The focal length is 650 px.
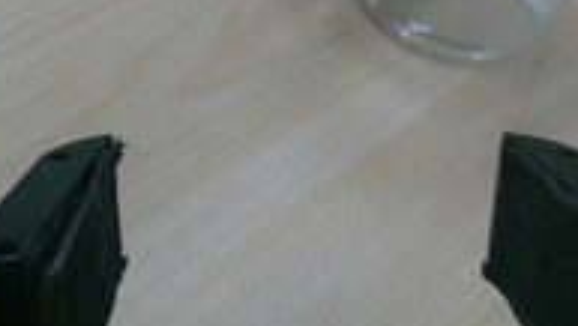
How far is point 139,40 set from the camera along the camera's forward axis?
22.8 centimetres

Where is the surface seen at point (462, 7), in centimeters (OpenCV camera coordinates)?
(5.9, -5.4, 22.5)

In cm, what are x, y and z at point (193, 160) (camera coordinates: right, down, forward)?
(-3.0, -0.1, 20.0)

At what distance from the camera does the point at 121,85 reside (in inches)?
8.42

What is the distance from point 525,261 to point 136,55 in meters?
0.163

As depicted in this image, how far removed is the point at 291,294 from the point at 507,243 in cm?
8.6

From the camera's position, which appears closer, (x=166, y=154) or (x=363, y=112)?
(x=166, y=154)

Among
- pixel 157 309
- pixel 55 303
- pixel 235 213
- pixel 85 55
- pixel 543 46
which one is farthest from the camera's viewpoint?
pixel 543 46

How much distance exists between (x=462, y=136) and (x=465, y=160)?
0.010 m

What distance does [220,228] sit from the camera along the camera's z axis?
18.6 centimetres

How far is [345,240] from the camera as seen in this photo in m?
0.189

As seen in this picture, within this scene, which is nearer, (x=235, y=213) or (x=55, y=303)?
(x=55, y=303)

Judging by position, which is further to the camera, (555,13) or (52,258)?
(555,13)

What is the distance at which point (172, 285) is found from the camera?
174 mm

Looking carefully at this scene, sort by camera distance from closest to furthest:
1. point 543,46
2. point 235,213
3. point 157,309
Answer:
point 157,309 → point 235,213 → point 543,46

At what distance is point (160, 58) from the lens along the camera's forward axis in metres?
0.224

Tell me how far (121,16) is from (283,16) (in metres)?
0.060

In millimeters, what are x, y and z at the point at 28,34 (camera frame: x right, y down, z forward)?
(-92, -45, 222)

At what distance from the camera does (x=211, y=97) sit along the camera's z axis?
0.216 meters

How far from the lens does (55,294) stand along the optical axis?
7.1 cm

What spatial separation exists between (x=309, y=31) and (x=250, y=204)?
81 millimetres

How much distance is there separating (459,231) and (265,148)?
0.064m

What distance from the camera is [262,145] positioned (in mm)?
207
